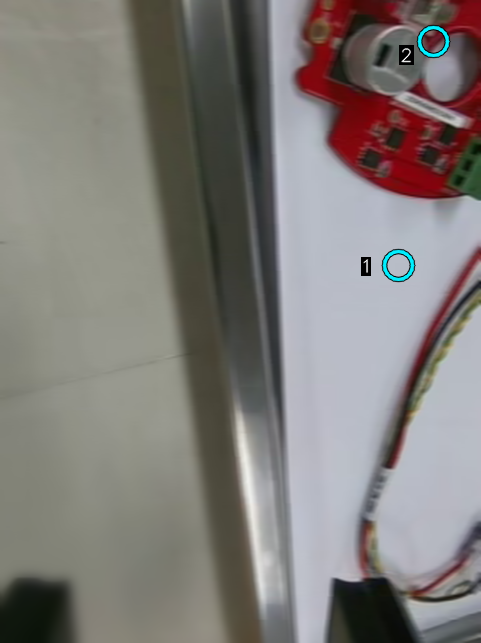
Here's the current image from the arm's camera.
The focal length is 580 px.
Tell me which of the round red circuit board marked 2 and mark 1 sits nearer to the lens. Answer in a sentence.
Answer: The round red circuit board marked 2 is in front.
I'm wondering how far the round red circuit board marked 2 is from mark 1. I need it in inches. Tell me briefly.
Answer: ~2.6in
